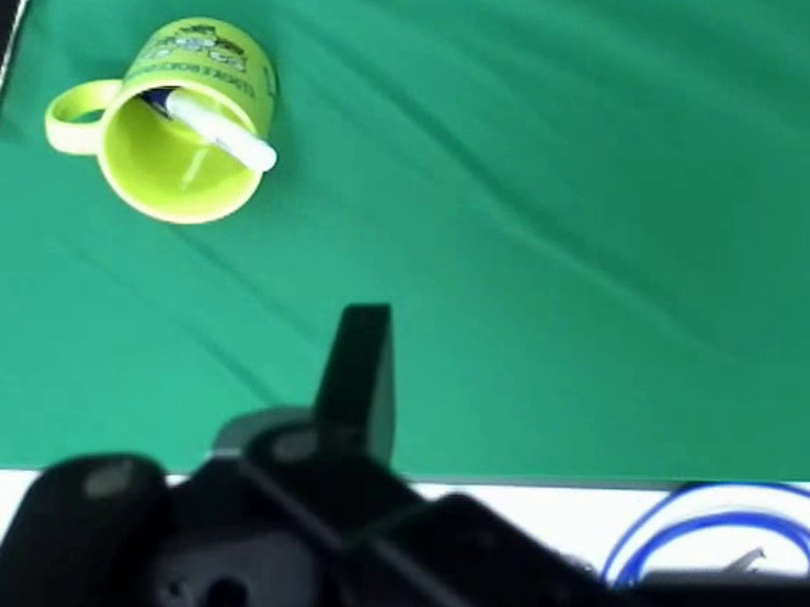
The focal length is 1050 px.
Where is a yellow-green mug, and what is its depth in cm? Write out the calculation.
Position in the image: (175, 174)
Opposite edges: (106, 180), (273, 69)
Apparent size = √((273 - 106)² + (180 - 69)²) = 201 px
True size ≈ 11.3 cm
Depth = focal length · true size / apparent size = 1050 · 11.3 / 201 = 59.0 cm
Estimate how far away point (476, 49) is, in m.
0.641
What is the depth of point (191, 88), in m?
0.542
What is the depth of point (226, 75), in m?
0.564
